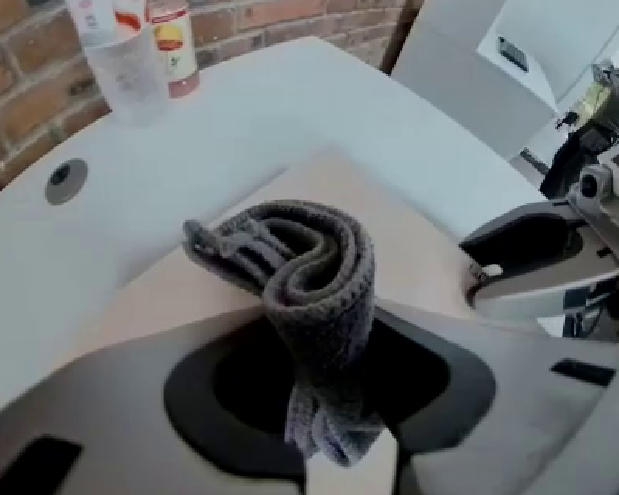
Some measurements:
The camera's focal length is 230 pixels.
which is nearer, the point at (325, 173) or the point at (404, 10)
Tell me briefly.

The point at (325, 173), I think.

how far apart the point at (225, 27) and the point at (242, 70)
Tell me briefly.

It comes to 0.083 metres.

Distance of the point at (141, 171) relative to the point at (154, 112)? Tell me briefly.

Close to 0.076 metres.

What's the spatial distance between the point at (325, 173) and the point at (404, 10)? Tell me briefly.

It's about 0.942 metres.

Who's farther from the camera here, the point at (242, 70) or the point at (141, 171)? Tell me briefly.

The point at (242, 70) lies farther out.

